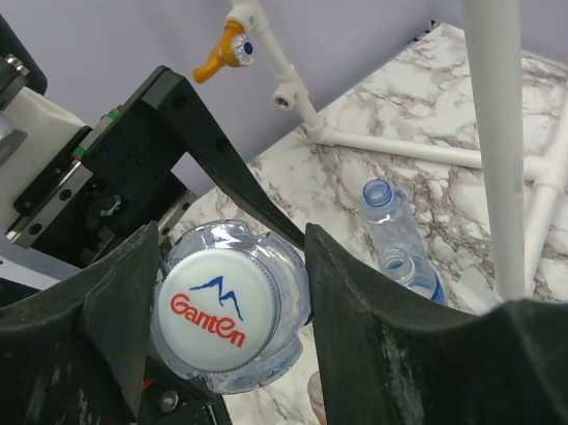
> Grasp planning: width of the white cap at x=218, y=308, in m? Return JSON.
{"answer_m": 0.034}
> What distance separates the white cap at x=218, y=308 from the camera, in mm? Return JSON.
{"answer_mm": 114}
